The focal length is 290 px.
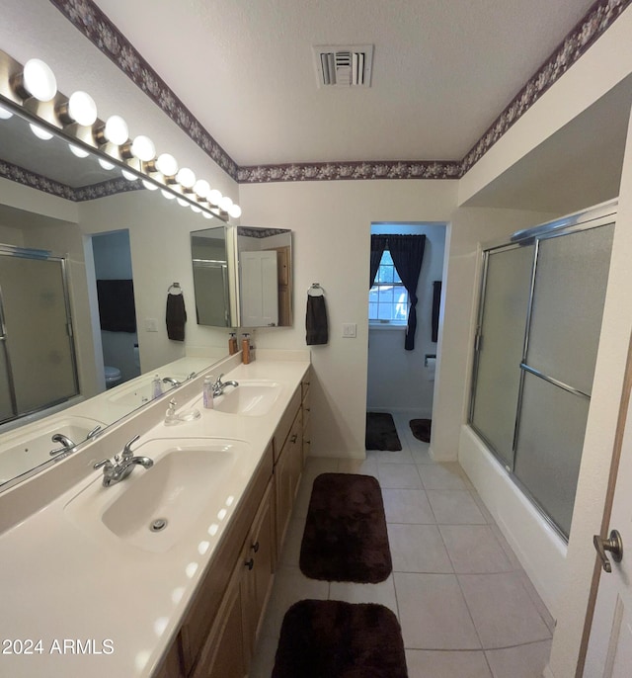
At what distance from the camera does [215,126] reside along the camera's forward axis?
1705 millimetres

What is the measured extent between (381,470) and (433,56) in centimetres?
254

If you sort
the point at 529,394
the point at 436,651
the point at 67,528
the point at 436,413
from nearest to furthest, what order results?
1. the point at 67,528
2. the point at 436,651
3. the point at 529,394
4. the point at 436,413

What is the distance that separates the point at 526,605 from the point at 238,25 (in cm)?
274

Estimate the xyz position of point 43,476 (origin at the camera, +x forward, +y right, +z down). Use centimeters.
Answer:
(85, -79, 40)

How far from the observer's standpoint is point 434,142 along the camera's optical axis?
6.14 feet

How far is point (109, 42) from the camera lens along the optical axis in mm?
1072

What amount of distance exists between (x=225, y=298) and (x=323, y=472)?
1.56 meters

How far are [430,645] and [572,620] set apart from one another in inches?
22.3

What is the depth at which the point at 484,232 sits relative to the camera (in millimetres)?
2184

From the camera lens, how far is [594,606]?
0.84 metres

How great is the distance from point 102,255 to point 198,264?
0.72 m

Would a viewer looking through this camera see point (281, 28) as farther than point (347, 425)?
No

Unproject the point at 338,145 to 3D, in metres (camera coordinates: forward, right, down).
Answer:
(1.92, 0.15, -1.27)

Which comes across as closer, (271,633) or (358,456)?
(271,633)

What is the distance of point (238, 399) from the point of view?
1871 mm

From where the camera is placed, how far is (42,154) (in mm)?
901

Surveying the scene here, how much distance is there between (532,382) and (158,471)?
6.24ft

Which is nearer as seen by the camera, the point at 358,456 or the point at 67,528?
the point at 67,528

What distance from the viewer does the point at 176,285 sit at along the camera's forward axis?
1.58m

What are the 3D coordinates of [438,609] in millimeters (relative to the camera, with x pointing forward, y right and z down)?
(1351, 569, 1250)

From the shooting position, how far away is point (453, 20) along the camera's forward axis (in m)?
1.04

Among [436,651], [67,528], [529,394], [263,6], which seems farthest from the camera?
[529,394]
